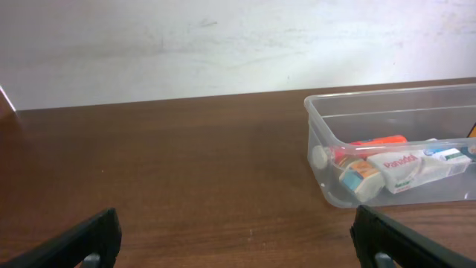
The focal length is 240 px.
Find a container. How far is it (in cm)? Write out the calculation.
Location: (425, 114)
Endpoints: (389, 90), (397, 204)
Span in the image = √((397 - 389)² + (204 - 90)²) = 114 px
True span ≈ 15.9 cm
Distance = focal length · true span / span in the image = 240 · 15.9 / 114 = 33.5 cm
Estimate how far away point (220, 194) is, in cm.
33.0
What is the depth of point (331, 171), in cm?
26.9
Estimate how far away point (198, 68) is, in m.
0.595
